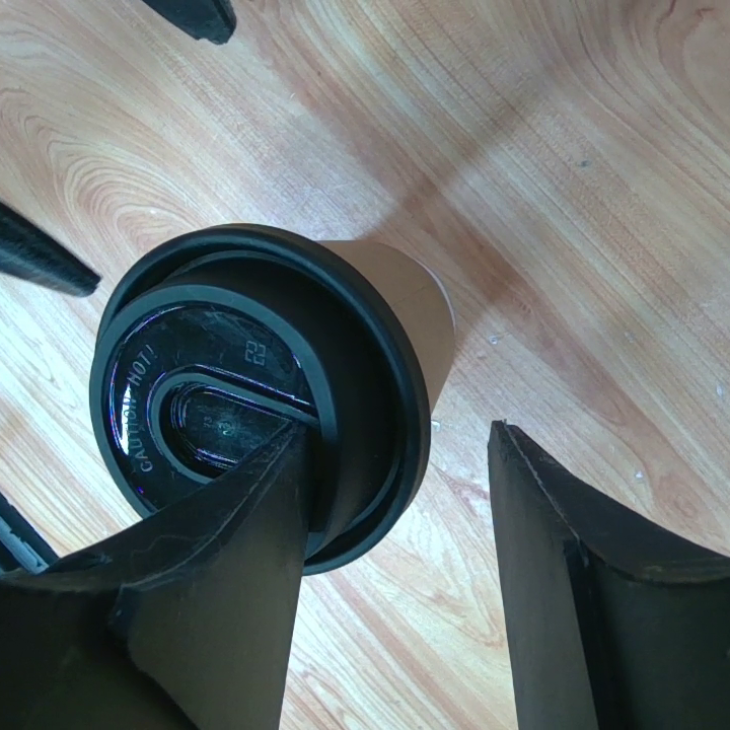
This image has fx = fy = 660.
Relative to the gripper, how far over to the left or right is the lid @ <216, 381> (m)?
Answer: left by 0.04 metres
